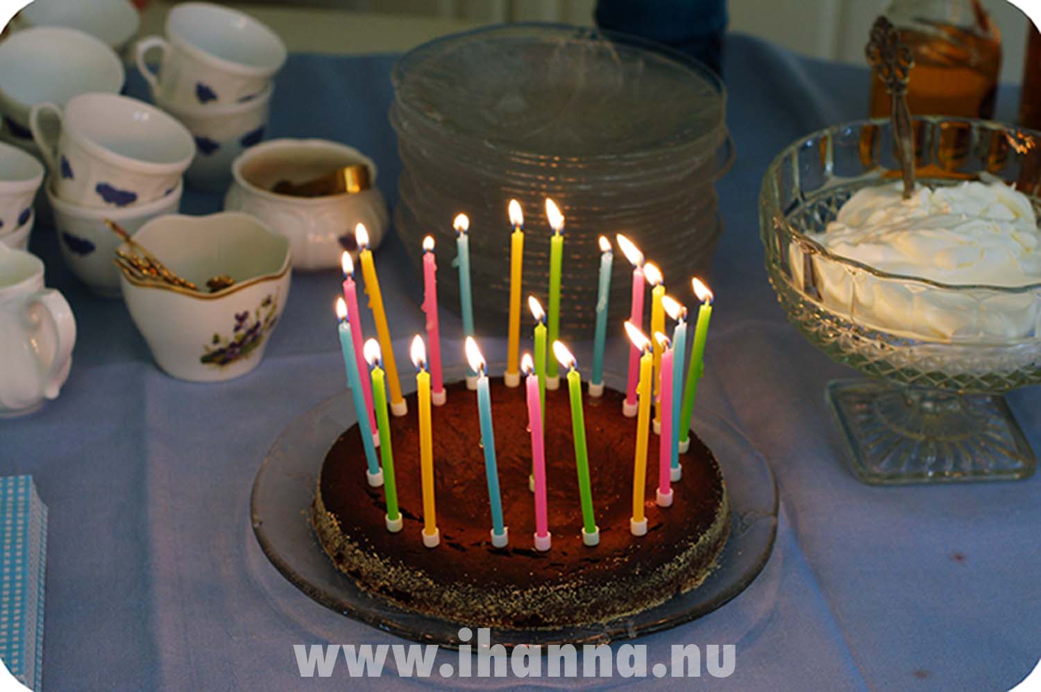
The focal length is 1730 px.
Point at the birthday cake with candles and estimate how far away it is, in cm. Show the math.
Location: (522, 470)
Opposite edges: (320, 473), (720, 470)
Span in the image = sqrt((720 - 320)^2 + (473 - 470)^2) = 400 px
True span ≈ 20.7 cm
Distance from the camera = focal length * true span / span in the image = 1730 * 20.7 / 400 = 89.5 cm
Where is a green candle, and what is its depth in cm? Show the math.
Location: (580, 443)
Opposite edges: (559, 341), (593, 543)
Span in the image = sqrt((593 - 559)^2 + (543 - 341)^2) = 205 px
True span ≈ 10.1 cm
Distance from the camera = focal length * true span / span in the image = 1730 * 10.1 / 205 = 85.2 cm
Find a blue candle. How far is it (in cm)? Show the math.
Location: (487, 442)
Opposite edges: (470, 336), (502, 546)
Span in the image = sqrt((502 - 470)^2 + (546 - 336)^2) = 212 px
True span ≈ 10.4 cm
Distance from the camera = focal length * true span / span in the image = 1730 * 10.4 / 212 = 84.9 cm
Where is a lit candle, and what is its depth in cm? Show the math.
Location: (426, 444)
Opposite edges: (418, 334), (432, 546)
Span in the image = sqrt((432 - 418)^2 + (546 - 334)^2) = 212 px
True span ≈ 10.6 cm
Distance from the camera = focal length * true span / span in the image = 1730 * 10.6 / 212 = 86.5 cm
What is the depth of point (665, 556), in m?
0.875
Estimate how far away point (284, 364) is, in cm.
109.2
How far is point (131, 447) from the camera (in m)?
1.011
